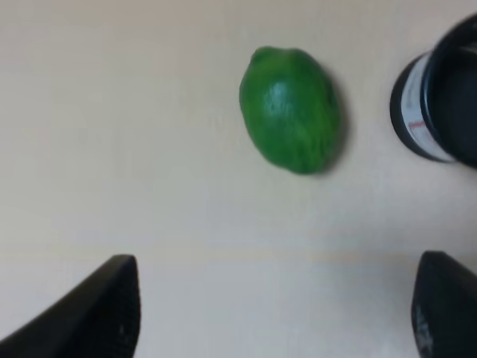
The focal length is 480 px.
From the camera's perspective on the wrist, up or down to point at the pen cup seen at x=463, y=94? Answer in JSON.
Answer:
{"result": "up"}
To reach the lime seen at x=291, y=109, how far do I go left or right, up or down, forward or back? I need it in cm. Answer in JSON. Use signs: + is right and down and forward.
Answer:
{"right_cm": 1.6, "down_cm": 0.0, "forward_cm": 16.1}
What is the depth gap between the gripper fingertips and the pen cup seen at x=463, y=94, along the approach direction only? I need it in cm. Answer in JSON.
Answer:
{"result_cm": 13.5}
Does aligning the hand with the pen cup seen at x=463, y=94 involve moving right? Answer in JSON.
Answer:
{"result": true}
